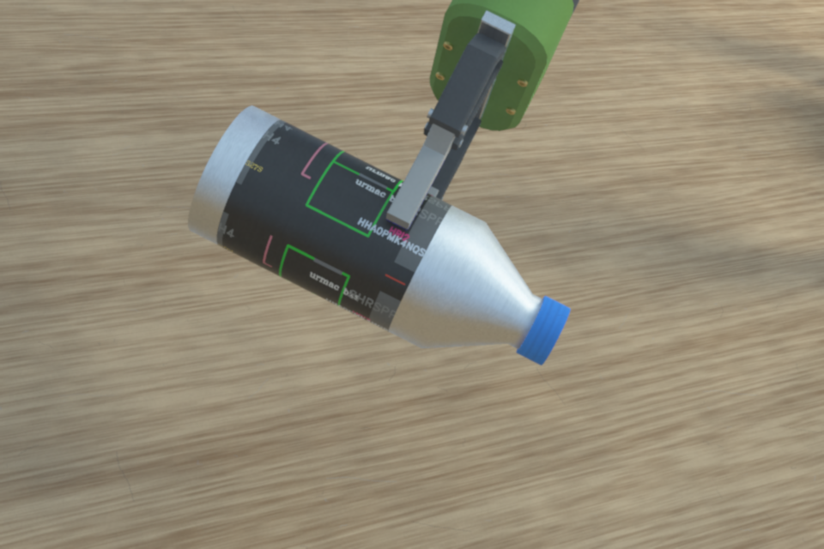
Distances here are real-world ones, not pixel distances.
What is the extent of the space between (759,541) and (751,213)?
0.37m

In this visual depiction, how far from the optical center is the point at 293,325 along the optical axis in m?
0.71

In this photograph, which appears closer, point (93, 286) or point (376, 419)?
point (376, 419)

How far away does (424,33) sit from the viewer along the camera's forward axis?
3.629ft

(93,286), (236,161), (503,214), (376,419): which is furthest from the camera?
(503,214)

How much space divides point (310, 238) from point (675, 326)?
0.35m

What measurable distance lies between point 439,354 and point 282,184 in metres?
0.22

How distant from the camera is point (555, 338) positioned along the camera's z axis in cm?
53.5

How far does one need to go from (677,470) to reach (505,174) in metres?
0.32

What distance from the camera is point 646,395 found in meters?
0.72

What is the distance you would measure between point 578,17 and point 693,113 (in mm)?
204

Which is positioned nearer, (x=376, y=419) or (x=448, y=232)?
(x=448, y=232)

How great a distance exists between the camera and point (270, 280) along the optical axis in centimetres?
74.0

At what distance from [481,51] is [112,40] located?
0.54 meters

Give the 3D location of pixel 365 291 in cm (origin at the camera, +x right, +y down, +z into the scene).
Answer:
(-2.1, 0.7, 52.7)

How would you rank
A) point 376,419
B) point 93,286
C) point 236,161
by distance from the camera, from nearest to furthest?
point 236,161, point 376,419, point 93,286

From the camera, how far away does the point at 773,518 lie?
652 millimetres

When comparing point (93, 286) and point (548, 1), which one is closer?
point (548, 1)

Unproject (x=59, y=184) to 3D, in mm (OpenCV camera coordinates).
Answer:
(-233, -59, 780)

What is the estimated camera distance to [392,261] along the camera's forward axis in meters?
0.52

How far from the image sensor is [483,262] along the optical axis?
52.7 cm

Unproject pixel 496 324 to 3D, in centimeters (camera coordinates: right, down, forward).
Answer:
(3.8, 2.3, 53.4)

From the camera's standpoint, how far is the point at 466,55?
51.2 centimetres
